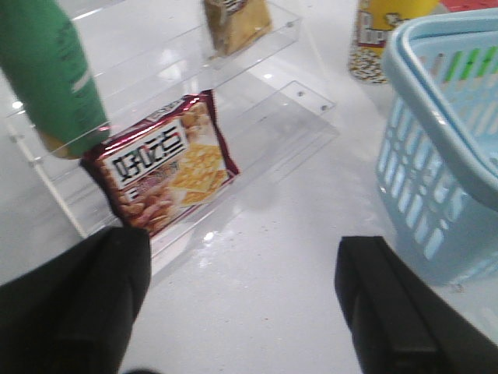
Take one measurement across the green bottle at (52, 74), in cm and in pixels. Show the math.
Actual span ≈ 6.3 cm
Opposite edges: (12, 88), (87, 62)
Span in pixels = √((87 − 12)² + (88 − 62)²) = 79 px
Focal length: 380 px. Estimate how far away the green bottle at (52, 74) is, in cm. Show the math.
Distance from the camera = focal length × actual span / span in pixels = 380 × 6.3 / 79 = 30.3 cm
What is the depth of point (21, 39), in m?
0.283
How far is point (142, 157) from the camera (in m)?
0.362
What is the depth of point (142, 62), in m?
0.654
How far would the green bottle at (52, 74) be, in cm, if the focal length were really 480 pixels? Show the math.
Distance from the camera = focal length × actual span / span in pixels = 480 × 6.3 / 79 = 38.3 cm
